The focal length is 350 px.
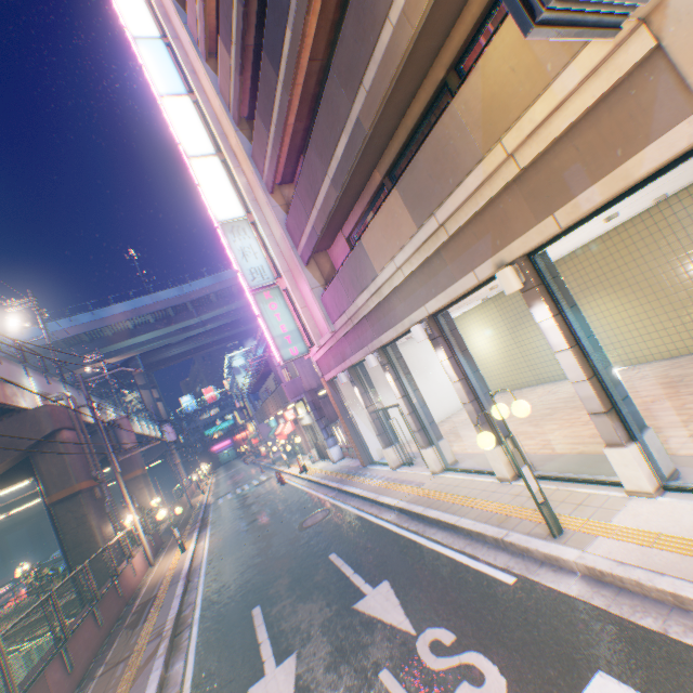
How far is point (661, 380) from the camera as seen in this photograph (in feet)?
31.0

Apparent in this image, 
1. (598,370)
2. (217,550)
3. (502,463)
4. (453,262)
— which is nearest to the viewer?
(598,370)

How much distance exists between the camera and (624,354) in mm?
11852

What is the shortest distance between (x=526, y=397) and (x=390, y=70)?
40.9 ft

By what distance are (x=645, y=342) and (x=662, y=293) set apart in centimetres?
168

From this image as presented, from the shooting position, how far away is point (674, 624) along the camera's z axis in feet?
12.0

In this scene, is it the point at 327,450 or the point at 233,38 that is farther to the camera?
the point at 327,450

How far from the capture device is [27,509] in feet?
164

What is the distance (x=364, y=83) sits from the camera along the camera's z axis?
22.9 feet

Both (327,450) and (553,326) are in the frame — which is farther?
(327,450)

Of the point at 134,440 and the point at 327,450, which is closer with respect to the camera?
the point at 134,440

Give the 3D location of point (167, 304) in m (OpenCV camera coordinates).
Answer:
(-25.08, -5.84, 48.50)

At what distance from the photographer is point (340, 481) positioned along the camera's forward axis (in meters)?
15.2

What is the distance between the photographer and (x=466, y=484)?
888 centimetres

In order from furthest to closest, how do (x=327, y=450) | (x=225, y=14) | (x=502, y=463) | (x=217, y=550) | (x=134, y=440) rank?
1. (x=327, y=450)
2. (x=134, y=440)
3. (x=217, y=550)
4. (x=225, y=14)
5. (x=502, y=463)

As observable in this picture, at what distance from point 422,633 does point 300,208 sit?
36.6 feet

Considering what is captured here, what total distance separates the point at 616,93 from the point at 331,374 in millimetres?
12458

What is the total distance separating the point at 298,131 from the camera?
11586 millimetres

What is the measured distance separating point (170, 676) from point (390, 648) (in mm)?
5250

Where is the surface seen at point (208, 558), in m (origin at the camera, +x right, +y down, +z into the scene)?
(-5.64, 8.65, 14.16)

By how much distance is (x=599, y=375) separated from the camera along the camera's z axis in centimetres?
557

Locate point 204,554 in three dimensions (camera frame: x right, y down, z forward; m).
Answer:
(-6.14, 8.99, 14.95)

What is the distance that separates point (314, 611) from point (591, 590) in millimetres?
5068
